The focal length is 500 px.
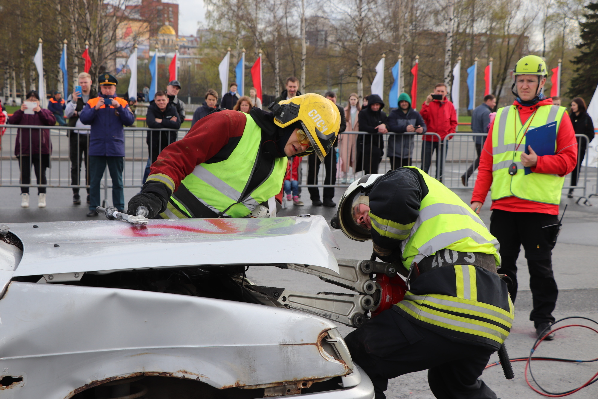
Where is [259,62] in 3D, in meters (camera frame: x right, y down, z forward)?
(-1.08, -3.78, 13.77)

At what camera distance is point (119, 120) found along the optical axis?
7.22 m

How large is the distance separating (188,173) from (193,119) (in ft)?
21.6

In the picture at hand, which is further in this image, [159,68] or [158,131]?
[159,68]

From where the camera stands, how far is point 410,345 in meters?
2.09

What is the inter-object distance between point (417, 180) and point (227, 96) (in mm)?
9171

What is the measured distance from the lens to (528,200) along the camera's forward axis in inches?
144

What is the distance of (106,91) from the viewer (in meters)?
7.22

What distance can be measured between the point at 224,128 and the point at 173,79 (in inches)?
539

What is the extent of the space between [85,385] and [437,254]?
4.73 ft

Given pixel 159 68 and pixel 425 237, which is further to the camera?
pixel 159 68

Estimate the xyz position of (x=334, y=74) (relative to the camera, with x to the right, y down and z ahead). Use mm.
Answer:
(2622, -9283, 37312)

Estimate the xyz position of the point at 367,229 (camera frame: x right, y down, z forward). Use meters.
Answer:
(0.35, 0.15, 2.54)

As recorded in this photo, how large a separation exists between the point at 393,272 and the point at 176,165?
1.20m

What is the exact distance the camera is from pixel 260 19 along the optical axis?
33219 mm

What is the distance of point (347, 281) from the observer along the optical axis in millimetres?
2295

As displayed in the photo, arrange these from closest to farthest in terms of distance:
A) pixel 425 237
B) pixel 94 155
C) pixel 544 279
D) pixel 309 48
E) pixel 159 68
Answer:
pixel 425 237 < pixel 544 279 < pixel 94 155 < pixel 309 48 < pixel 159 68

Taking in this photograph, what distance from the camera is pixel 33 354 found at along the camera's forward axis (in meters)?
1.50

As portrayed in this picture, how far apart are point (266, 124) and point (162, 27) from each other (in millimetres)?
32371

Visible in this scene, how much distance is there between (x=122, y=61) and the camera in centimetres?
4941

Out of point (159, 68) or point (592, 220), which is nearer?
point (592, 220)

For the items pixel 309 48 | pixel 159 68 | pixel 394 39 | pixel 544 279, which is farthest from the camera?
pixel 159 68

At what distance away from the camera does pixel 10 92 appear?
50906mm
